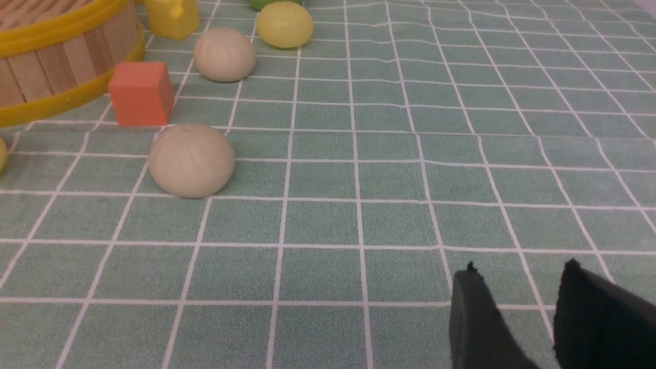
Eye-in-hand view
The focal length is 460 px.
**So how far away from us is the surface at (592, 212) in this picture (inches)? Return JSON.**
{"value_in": 12.0}

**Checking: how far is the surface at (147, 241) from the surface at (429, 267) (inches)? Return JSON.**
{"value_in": 6.4}

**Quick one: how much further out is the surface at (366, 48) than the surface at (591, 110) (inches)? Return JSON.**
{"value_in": 2.5}

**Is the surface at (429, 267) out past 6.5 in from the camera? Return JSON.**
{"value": true}

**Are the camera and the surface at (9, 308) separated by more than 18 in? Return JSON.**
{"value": false}

